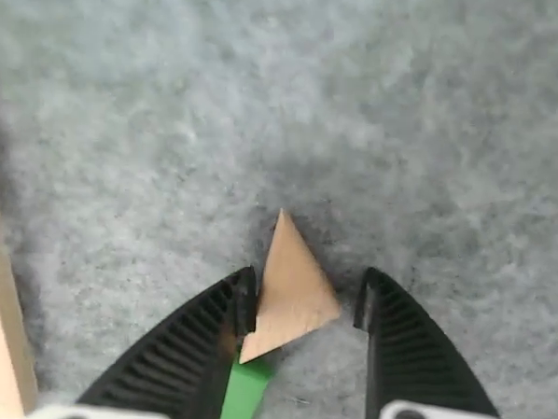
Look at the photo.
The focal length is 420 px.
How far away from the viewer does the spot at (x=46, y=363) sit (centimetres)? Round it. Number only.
14
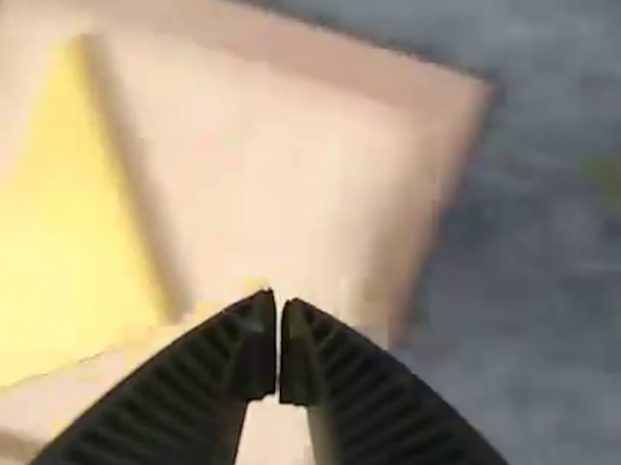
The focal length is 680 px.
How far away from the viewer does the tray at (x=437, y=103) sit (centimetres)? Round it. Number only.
15
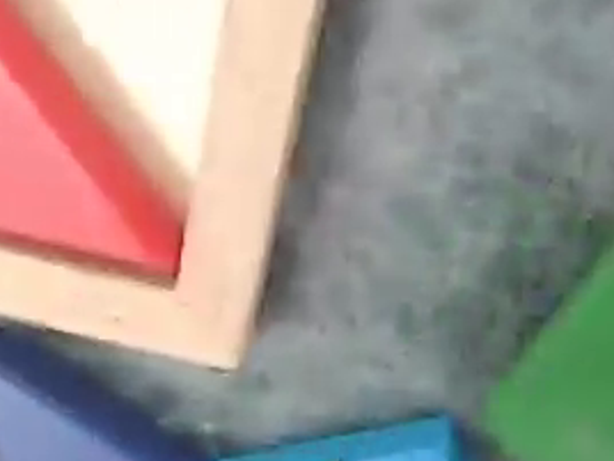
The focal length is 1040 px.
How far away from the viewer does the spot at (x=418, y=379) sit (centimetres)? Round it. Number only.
14
